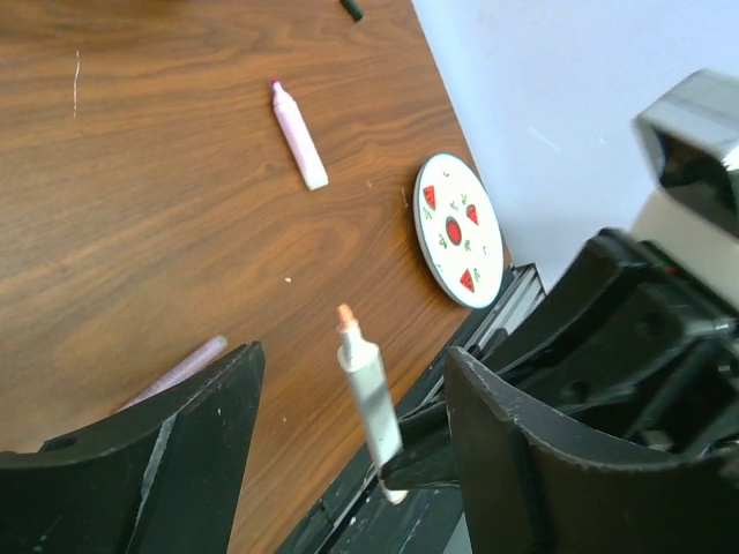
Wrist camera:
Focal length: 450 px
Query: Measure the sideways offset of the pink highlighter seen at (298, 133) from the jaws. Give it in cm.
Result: Left 6.0cm
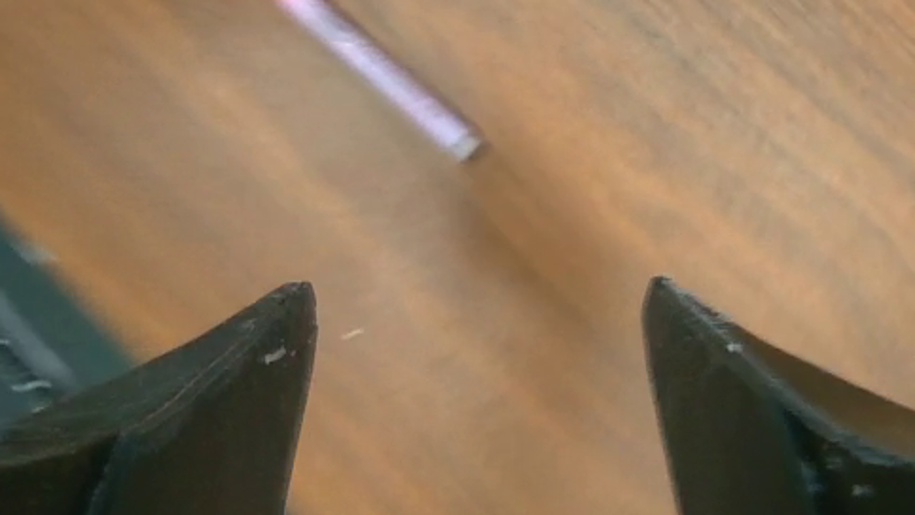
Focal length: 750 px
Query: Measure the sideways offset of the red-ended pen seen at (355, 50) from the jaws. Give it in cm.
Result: Left 4.1cm
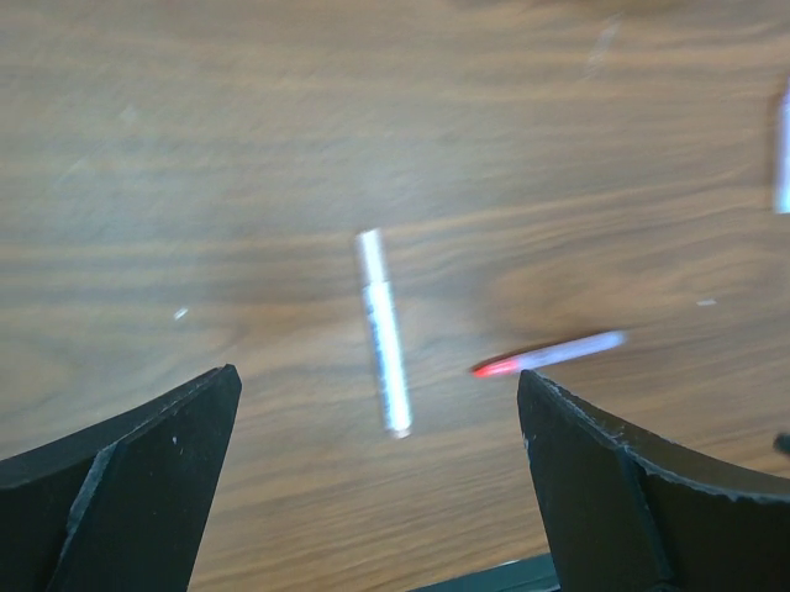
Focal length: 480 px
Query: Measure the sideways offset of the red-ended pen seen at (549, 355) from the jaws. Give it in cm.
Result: Right 10.3cm
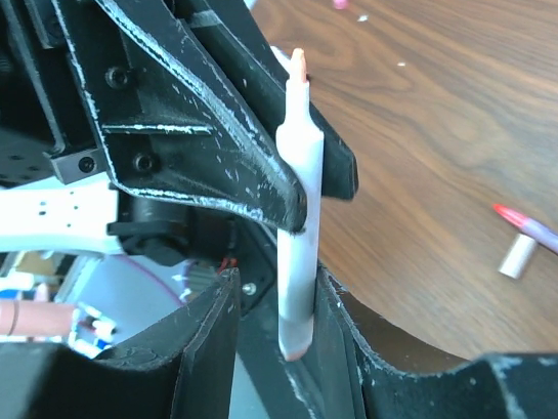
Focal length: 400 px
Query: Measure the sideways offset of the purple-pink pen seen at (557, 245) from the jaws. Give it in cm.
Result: Right 18.6cm
